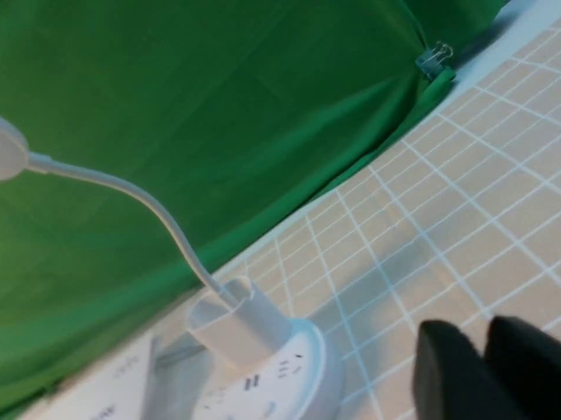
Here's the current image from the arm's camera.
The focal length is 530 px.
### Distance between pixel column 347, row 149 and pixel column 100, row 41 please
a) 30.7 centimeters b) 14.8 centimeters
a) 30.7 centimeters

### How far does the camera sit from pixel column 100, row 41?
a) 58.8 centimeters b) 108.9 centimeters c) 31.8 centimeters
a) 58.8 centimeters

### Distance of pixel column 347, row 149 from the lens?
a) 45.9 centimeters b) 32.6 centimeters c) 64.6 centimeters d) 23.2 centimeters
c) 64.6 centimeters

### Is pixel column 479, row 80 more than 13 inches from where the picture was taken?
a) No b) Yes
b) Yes

